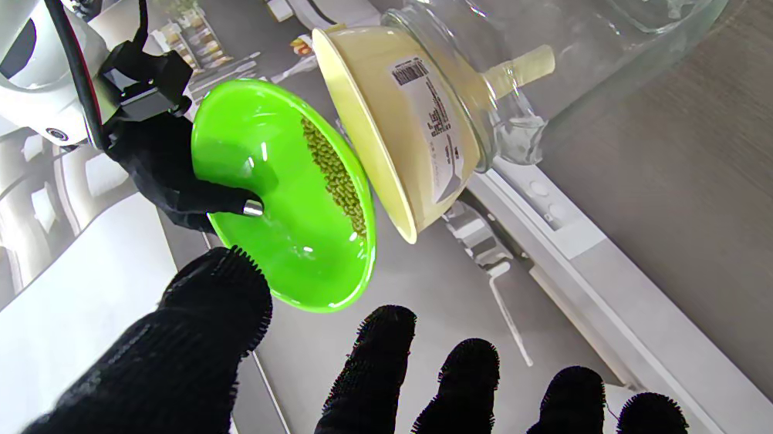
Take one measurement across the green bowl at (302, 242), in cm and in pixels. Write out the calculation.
Physical size ≈ 16.8 cm
Edge pixels: (201, 104), (369, 279)
Apparent size = √((369 - 201)² + (279 - 104)²) = 243 px
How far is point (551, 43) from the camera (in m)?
0.19
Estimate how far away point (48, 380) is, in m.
0.60
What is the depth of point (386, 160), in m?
0.19
